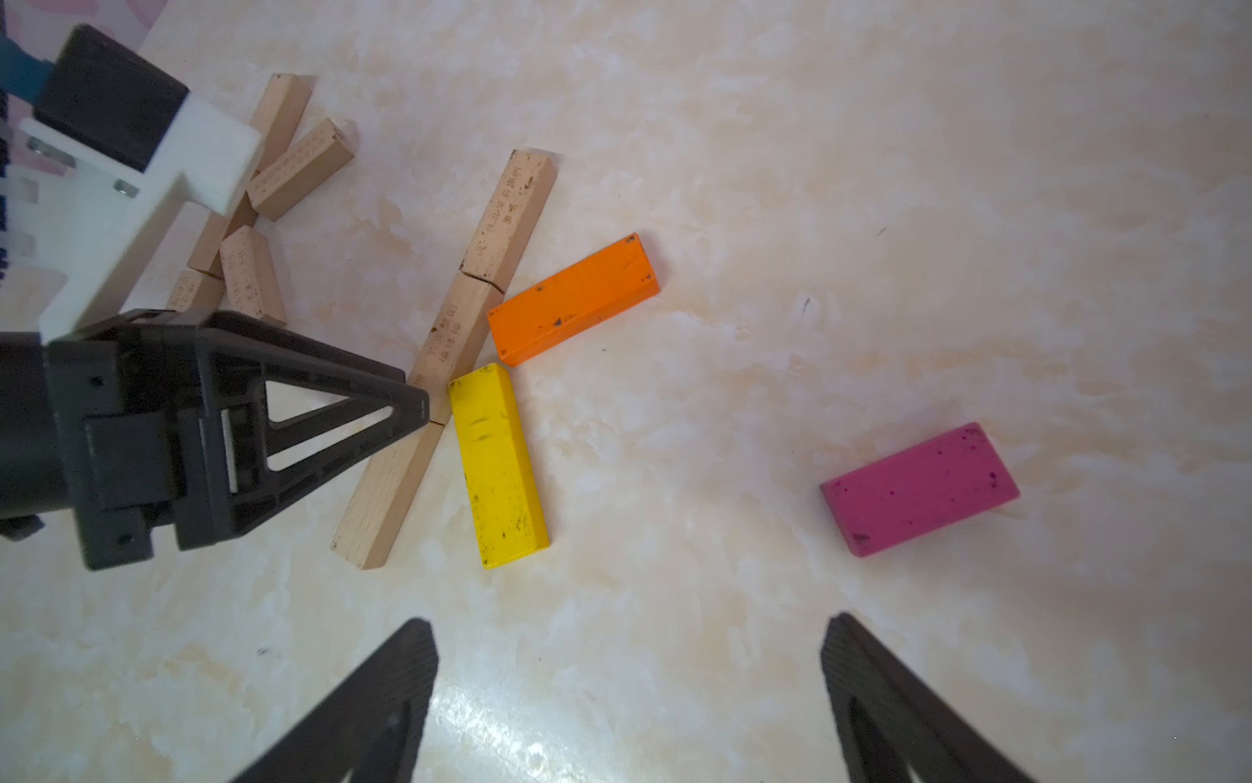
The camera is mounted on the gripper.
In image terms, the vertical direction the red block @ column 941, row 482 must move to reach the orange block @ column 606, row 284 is up.
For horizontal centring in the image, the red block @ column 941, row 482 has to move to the left.
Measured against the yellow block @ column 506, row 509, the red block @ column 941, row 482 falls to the right in the image.
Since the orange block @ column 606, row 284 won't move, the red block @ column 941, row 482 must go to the left in the image to meet it.
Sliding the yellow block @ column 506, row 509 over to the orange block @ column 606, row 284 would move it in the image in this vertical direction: up.
